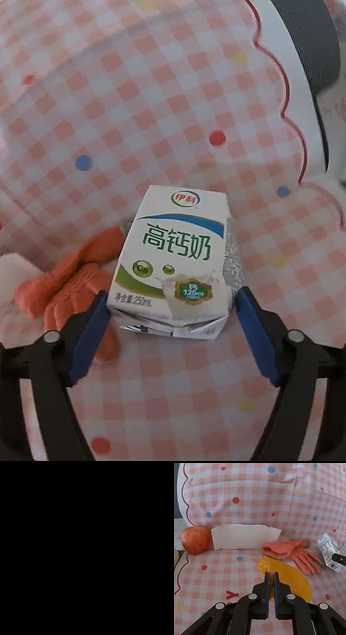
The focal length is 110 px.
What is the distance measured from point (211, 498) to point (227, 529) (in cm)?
8.1

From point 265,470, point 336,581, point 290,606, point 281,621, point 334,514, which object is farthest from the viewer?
point 334,514

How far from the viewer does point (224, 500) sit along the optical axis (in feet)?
0.669

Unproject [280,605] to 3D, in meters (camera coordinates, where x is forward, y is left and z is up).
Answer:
(0.067, -0.014, -0.041)

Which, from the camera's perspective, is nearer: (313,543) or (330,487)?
(330,487)

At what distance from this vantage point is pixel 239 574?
0.655 feet

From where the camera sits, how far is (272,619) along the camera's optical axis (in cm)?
13.3

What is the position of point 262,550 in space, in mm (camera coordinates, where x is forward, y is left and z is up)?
(264, -6, -3)

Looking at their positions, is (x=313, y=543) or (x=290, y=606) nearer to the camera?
(x=290, y=606)

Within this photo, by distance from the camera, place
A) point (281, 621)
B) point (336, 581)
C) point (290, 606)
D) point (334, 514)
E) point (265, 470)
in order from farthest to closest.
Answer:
1. point (334, 514)
2. point (336, 581)
3. point (265, 470)
4. point (281, 621)
5. point (290, 606)

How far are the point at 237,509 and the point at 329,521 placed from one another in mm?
283

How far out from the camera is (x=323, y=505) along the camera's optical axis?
9.70 inches

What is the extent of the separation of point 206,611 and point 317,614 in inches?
6.40

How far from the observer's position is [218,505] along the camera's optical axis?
0.209m

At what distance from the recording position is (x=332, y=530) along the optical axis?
30.6 centimetres

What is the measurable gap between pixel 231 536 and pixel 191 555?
0.117m

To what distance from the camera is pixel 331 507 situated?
0.823 feet

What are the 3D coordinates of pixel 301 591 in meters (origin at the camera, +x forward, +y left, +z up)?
(0.116, -0.050, -0.053)

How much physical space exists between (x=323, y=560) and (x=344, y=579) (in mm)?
87

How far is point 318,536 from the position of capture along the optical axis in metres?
0.315

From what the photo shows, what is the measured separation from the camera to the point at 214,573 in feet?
0.646

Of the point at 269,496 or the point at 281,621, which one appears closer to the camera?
the point at 281,621

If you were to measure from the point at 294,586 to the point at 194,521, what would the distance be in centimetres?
27.3
